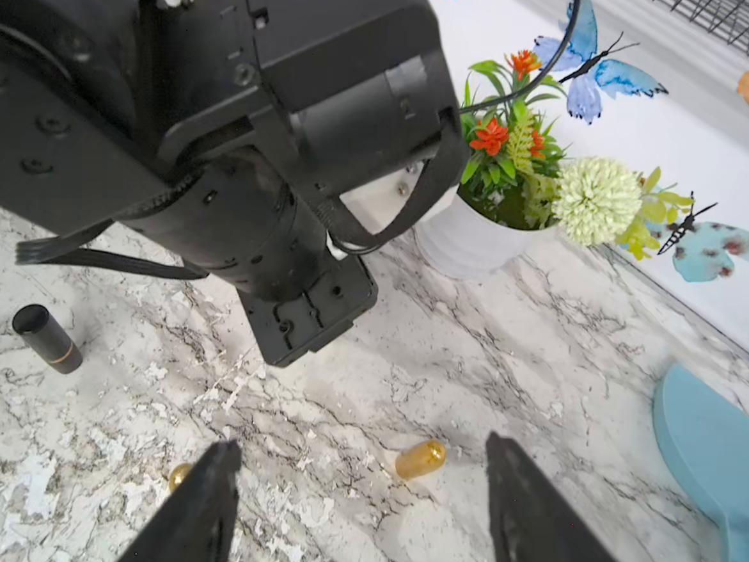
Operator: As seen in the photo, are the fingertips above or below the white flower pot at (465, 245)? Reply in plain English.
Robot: In the photo, the fingertips are below the white flower pot at (465, 245).
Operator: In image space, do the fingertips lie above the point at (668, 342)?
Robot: No.
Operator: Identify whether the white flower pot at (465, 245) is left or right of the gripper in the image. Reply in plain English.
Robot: The lateral correction needed for the white flower pot at (465, 245) is to the right.
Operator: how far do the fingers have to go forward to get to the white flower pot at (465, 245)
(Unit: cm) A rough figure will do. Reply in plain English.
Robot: The approach-axis offset between the TCP and the white flower pot at (465, 245) is 27cm.
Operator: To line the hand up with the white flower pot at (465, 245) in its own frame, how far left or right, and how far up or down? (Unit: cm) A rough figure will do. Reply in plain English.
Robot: In the end effector's frame, pointing the fingers straight at the white flower pot at (465, 245) calls for a shift of 10cm to the right and 10cm down.
